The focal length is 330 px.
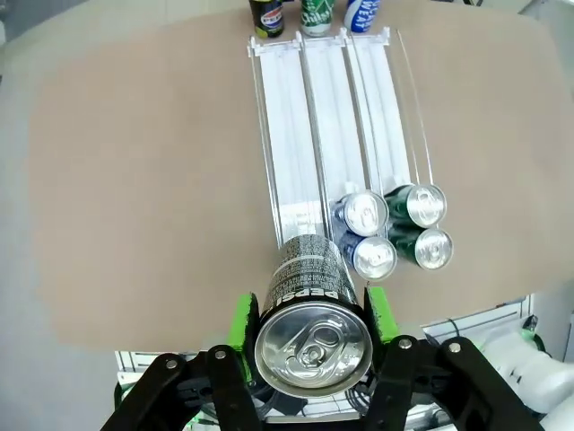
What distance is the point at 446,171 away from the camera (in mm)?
500

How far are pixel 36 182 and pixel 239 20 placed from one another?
1.662ft

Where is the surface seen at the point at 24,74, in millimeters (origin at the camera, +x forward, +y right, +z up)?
(1326, -1553, 862)

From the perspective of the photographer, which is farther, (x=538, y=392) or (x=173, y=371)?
(x=538, y=392)

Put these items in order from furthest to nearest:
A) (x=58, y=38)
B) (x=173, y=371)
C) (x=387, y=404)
(x=58, y=38), (x=173, y=371), (x=387, y=404)

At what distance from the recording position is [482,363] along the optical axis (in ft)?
0.283

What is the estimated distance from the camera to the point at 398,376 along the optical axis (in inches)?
3.46

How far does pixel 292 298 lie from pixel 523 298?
0.786m

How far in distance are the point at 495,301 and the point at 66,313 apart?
0.827m

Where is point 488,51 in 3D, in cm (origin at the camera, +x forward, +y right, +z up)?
(49.1, 39.8, 33.0)

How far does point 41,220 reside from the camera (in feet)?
1.698

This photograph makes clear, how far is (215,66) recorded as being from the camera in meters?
0.502

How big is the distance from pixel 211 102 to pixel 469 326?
73.2 cm

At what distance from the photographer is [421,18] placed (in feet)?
1.613

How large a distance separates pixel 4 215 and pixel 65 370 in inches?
36.42

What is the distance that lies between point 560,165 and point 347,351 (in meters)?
0.681

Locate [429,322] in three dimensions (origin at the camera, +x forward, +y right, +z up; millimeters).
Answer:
(509, 248, -180)

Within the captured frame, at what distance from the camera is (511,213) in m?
0.500

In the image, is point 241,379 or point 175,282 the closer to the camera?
point 241,379

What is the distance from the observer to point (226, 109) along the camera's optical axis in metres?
0.504

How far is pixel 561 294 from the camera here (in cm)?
139.2

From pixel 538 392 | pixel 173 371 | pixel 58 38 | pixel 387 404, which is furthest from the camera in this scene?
pixel 58 38

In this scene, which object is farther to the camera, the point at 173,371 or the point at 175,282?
the point at 175,282
